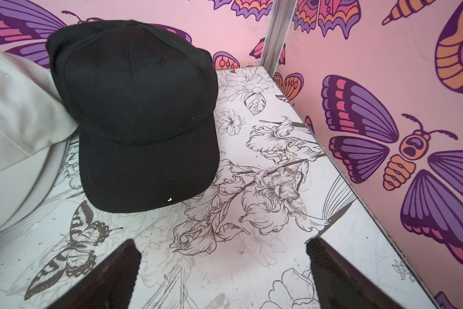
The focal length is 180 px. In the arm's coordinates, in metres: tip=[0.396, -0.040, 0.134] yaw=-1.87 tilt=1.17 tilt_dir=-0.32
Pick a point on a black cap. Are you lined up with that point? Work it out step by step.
Black cap: at (135, 80)
Going straight down, the gripper lands at: (217, 279)
Error right in the picture ≈ -0.092 m
Error up in the picture ≈ 0.143 m
Picture right, in the arm's axes = (cos(yaw), sin(yaw)) = (cos(-1.87), sin(-1.87)) = (-0.295, -0.956)
Picture up, in the arm's axes = (-sin(yaw), cos(yaw)) = (0.956, -0.295)
Move = error right × picture right + error up × picture up = -0.092 × (-0.295, -0.956) + 0.143 × (0.956, -0.295) = (0.164, 0.046) m
Target = tip + move = (0.396, -0.040) + (0.164, 0.046) = (0.560, 0.006) m
Length of the move = √(0.164² + 0.046²) = 0.170 m
Lined up (within 0.02 m)? 0.170 ≥ 0.02, so no
